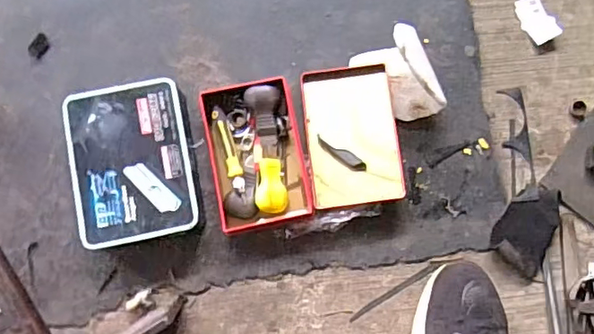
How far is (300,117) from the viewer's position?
0.604 metres

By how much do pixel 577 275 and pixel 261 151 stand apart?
0.371 metres

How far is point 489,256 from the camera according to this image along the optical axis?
601 mm

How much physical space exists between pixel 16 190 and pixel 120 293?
0.495 ft

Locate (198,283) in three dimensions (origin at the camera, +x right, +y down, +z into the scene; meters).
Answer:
(-0.102, 0.122, 0.591)

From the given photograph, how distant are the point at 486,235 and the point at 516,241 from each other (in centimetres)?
3.4

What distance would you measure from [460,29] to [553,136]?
16.2cm

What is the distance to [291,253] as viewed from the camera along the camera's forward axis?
592 millimetres

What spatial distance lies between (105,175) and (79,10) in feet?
0.644

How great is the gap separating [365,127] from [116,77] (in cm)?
27.7

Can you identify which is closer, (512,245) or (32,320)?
(32,320)

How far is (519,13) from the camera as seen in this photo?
0.620 metres

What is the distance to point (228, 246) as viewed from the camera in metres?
0.591

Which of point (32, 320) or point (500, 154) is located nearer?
point (32, 320)

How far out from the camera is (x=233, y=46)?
24.31 inches

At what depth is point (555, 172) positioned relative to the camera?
605mm

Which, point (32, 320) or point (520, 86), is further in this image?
point (520, 86)

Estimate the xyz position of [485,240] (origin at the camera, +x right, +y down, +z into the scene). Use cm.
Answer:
(20.9, 8.1, 59.5)

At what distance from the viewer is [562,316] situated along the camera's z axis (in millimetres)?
578

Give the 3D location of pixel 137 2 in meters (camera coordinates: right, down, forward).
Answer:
(-0.176, -0.183, 0.620)

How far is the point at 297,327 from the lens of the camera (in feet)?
1.940
